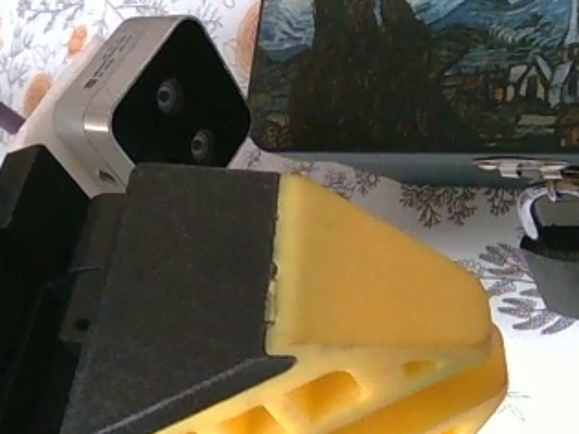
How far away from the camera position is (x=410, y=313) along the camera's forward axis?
4.28 inches

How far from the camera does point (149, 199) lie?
0.12 m

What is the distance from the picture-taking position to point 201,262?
111mm

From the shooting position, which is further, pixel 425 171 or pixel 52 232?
pixel 425 171

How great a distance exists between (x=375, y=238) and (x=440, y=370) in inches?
0.89

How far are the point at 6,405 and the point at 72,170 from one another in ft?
0.24

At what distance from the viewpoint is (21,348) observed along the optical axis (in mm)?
125

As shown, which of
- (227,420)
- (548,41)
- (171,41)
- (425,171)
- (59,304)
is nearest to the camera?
(227,420)

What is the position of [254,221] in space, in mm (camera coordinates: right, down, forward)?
(-6, 1, 112)

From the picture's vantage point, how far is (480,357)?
112 mm

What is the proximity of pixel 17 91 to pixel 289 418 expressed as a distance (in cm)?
45.7

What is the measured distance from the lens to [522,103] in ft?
0.54

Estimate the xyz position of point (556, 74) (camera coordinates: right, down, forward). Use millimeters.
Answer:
(57, -31, 159)

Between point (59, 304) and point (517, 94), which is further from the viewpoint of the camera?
point (517, 94)

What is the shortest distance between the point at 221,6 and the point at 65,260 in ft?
0.82

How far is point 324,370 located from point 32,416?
5.4 cm

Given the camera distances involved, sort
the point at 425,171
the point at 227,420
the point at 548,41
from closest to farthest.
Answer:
the point at 227,420
the point at 548,41
the point at 425,171

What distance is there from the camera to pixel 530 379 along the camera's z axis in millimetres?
229

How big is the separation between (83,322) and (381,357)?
5.3 centimetres

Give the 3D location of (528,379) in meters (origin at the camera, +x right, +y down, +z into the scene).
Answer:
(0.075, 0.051, 0.229)

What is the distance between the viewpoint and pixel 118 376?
0.338ft

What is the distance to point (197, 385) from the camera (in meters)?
0.10
